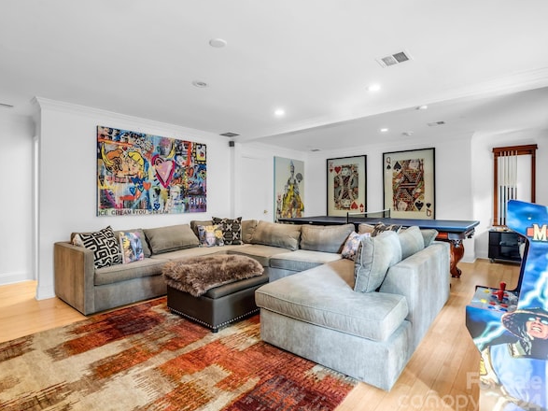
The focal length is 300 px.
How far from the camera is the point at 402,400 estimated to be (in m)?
1.85

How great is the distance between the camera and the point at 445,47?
253cm

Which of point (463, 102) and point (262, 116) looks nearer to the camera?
point (463, 102)

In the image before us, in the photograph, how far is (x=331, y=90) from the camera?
3475 mm

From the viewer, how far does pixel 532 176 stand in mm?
5616

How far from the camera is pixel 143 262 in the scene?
3.64 metres

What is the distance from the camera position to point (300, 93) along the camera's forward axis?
359 cm

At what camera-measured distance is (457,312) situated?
3261 mm

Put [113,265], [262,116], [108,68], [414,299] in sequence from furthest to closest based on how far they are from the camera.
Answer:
[262,116]
[113,265]
[108,68]
[414,299]

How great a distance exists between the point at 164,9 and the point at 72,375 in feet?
8.43

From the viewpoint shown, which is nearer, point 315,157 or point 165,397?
point 165,397

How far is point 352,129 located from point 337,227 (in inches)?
87.8

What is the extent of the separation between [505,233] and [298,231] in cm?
392

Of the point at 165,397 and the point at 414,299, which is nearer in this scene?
the point at 165,397

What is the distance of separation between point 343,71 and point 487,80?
5.10 ft

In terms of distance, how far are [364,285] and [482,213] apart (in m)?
5.10

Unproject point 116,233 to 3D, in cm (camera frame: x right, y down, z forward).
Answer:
(-206, 36, 387)

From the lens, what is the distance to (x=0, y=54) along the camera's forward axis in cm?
249

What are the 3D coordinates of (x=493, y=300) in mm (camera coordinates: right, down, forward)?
(1144, 495, 1624)

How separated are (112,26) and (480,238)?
22.5 ft

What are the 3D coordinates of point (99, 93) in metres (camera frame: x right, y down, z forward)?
(-2.04, -1.30, 3.44)

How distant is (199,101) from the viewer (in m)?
3.80

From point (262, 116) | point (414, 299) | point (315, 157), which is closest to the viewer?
point (414, 299)
